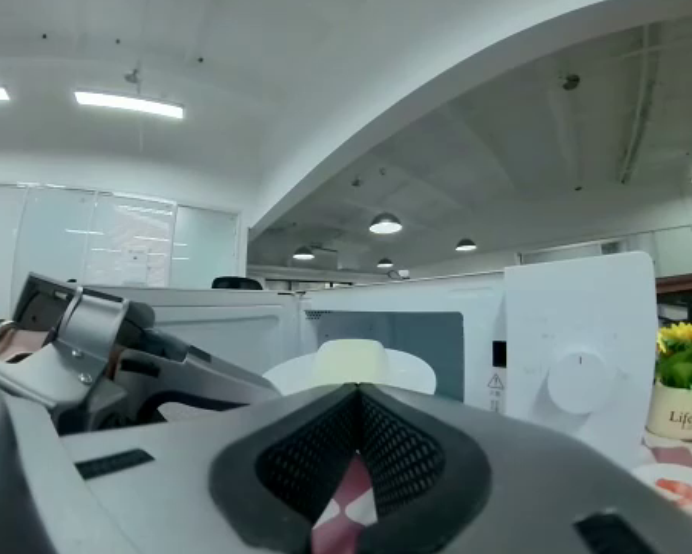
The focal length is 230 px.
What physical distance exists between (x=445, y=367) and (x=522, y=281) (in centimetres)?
39.0

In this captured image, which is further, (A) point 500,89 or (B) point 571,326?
(A) point 500,89

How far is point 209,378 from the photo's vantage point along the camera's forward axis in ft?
0.378

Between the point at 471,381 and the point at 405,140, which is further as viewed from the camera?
the point at 405,140

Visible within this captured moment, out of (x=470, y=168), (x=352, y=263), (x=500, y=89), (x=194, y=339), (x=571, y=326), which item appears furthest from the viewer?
(x=352, y=263)

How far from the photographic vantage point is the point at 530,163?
2.818 m

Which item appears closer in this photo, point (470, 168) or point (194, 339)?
point (194, 339)

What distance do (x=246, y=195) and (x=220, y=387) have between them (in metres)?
3.758

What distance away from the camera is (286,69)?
2.094 metres

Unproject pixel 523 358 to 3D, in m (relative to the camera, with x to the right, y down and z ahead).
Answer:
(0.116, 0.054, 0.123)

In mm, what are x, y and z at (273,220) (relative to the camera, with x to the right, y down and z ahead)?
(-1002, -782, 3097)

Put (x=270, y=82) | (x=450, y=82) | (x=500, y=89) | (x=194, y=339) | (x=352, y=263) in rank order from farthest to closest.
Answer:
(x=352, y=263)
(x=270, y=82)
(x=500, y=89)
(x=450, y=82)
(x=194, y=339)

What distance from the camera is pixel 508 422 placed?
0.061 metres

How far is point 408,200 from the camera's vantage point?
437.7cm

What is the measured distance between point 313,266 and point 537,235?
529.9cm

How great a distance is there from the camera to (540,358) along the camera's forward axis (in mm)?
114

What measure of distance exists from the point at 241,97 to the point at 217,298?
3.379 metres

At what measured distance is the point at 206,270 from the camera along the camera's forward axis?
9.802 feet

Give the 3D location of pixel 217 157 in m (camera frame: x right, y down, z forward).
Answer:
(-1.984, -1.810, 3.076)

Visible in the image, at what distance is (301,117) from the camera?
87.11 inches

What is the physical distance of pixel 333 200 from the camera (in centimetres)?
434.5

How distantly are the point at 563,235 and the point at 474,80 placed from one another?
4.419 meters

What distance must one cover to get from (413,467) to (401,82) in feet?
5.568
